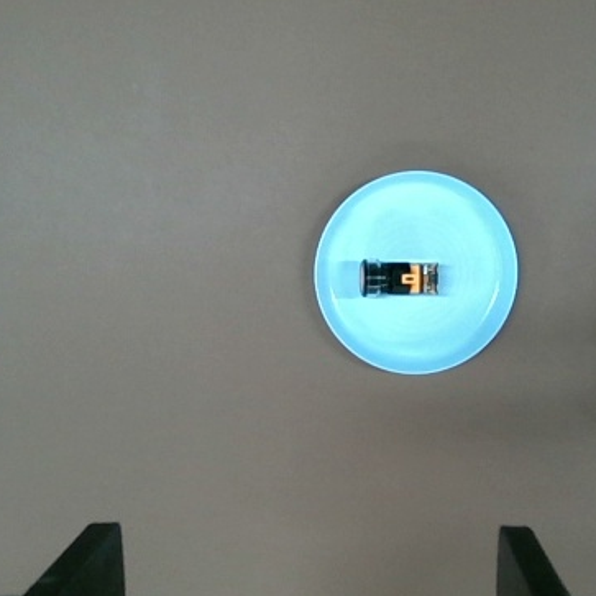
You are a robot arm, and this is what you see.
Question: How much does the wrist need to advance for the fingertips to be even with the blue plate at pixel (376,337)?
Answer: 0.440 meters

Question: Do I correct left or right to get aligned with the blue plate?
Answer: right

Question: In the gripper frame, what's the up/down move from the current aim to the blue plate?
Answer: 0.008 meters up

